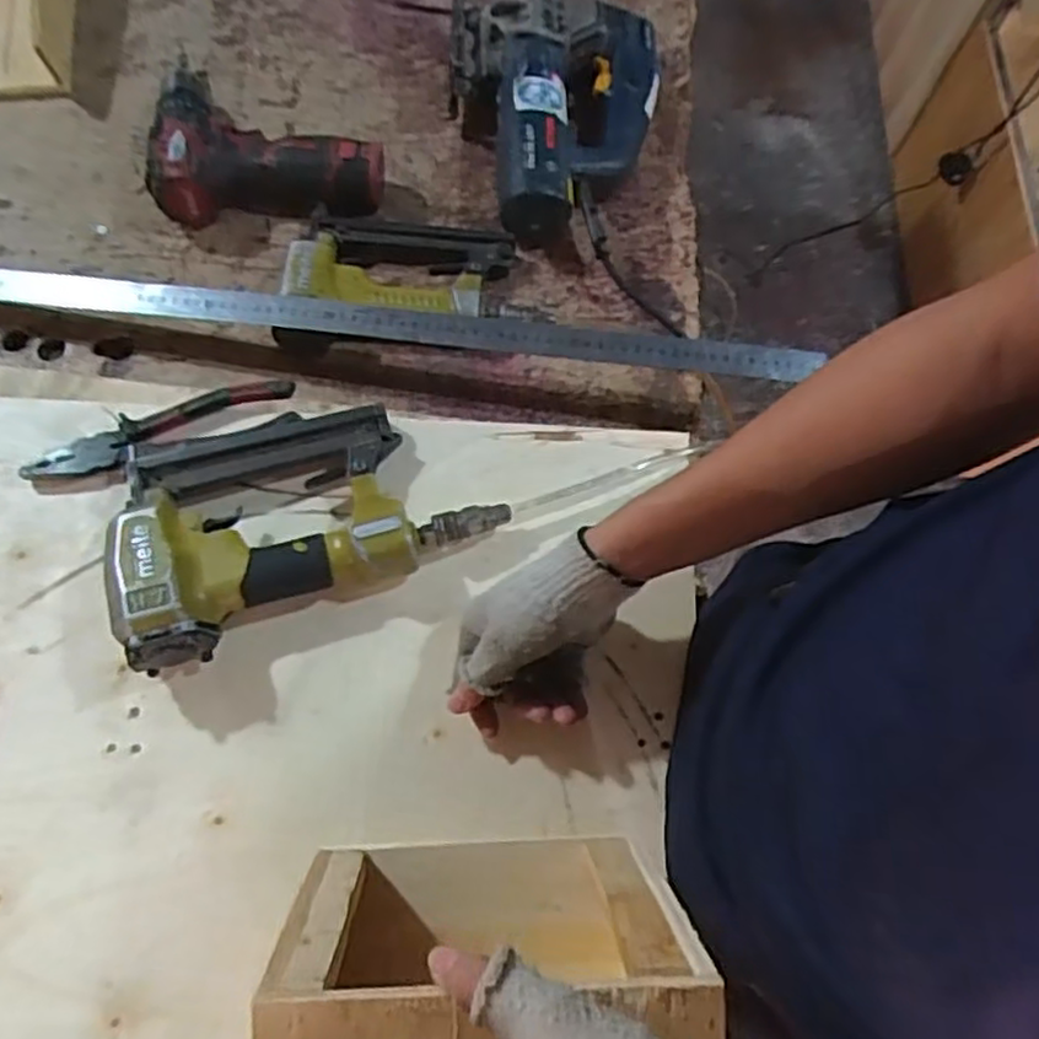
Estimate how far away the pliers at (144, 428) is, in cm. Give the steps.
Edges: (25, 480), (267, 381)
Actual size across the view ≈ 19.4 cm
Apparent size = √((267 - 25)² + (480 - 381)²) = 261 px
Focal length ≈ 820 px
Depth = focal length · actual size / apparent size = 820 · 19.4 / 261 = 61.0 cm
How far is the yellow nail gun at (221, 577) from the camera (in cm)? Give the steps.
Edges: (132, 668), (509, 504)
Actual size across the view ≈ 29.1 cm
Apparent size = √((509 - 132)² + (668 - 504)²) = 411 px
Depth = focal length · actual size / apparent size = 820 · 29.1 / 411 = 58.1 cm
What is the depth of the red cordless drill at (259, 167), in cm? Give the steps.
Edges: (155, 107), (379, 209)
Actual size across the view ≈ 21.6 cm
Apparent size = √((379 - 155)² + (209 - 107)²) = 246 px
Depth = focal length · actual size / apparent size = 820 · 21.6 / 246 = 72.0 cm
